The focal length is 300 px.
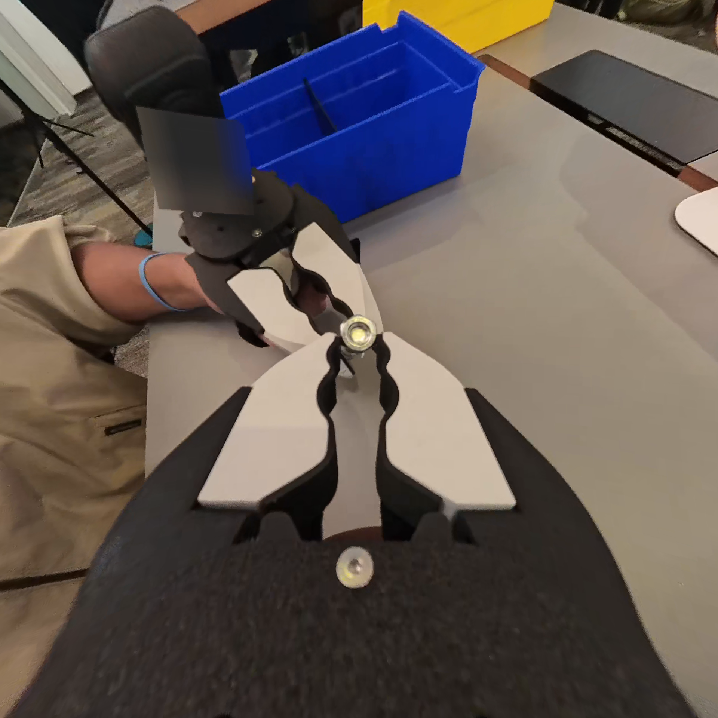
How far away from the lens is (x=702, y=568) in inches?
6.75

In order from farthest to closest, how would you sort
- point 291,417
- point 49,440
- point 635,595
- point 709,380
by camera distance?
1. point 49,440
2. point 709,380
3. point 635,595
4. point 291,417

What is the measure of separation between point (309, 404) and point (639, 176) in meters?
0.421

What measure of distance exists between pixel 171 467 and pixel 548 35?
74.3 cm

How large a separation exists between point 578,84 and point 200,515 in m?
0.608

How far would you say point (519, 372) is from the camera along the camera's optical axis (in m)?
0.245

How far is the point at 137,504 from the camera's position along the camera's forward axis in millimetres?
62

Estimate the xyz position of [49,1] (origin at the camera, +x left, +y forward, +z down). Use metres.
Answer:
(1.243, 1.211, -1.438)

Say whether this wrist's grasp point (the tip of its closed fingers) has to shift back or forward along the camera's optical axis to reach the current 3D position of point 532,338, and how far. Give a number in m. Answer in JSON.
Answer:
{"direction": "forward", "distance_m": 0.112}

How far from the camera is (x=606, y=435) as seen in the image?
212 millimetres

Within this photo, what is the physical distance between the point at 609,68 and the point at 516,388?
1.576 feet

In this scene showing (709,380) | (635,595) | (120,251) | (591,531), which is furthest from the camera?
(120,251)

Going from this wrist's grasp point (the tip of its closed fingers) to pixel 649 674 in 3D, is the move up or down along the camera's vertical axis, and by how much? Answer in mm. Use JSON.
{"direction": "down", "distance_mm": 53}

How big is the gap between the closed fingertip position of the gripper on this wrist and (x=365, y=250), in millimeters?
235

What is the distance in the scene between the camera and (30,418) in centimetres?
27.3

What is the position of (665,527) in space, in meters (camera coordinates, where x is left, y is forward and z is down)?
(-0.186, 0.183, 0.102)

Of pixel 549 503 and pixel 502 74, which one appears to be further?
pixel 502 74

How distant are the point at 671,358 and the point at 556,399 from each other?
88 mm

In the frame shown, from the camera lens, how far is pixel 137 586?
0.050 meters

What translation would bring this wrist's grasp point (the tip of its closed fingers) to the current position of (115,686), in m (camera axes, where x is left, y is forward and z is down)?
(0.030, -0.105, 0.051)

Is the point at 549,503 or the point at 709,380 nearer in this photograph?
the point at 549,503

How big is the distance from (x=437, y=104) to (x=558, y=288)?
209 millimetres

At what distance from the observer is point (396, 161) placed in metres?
0.327

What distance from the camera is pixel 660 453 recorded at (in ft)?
0.656

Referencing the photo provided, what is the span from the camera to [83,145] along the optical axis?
291.2cm

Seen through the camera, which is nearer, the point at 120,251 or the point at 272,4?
the point at 120,251

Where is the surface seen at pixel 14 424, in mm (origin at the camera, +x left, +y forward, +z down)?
(301, 263, 57)
